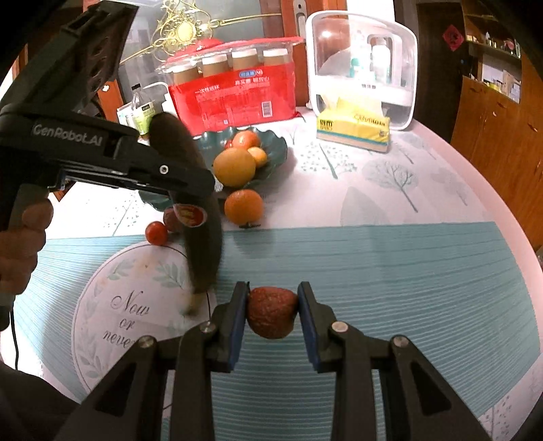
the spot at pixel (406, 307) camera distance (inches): 5.5
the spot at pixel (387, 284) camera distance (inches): 6.2
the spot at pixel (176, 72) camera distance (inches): 12.1
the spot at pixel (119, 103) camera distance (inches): 19.5
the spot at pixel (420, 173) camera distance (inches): 10.4
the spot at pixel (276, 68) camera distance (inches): 13.2
